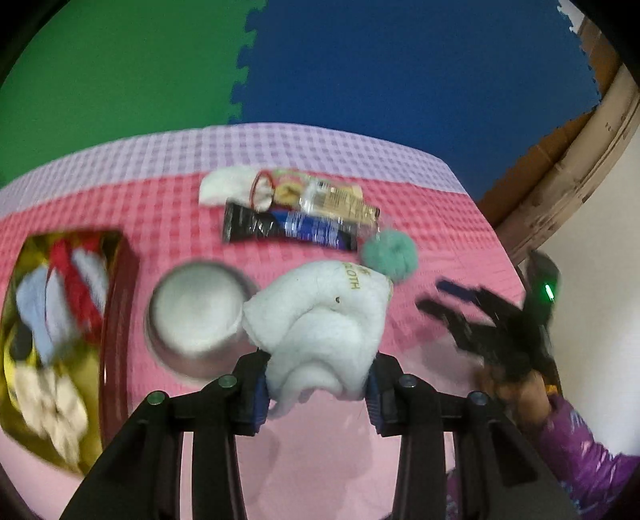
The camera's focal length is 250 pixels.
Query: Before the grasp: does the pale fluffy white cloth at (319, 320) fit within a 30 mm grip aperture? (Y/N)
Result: N
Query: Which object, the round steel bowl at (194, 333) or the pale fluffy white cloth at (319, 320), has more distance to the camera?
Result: The round steel bowl is deeper.
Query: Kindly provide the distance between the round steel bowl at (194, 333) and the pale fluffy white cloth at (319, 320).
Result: About 121 mm apart.
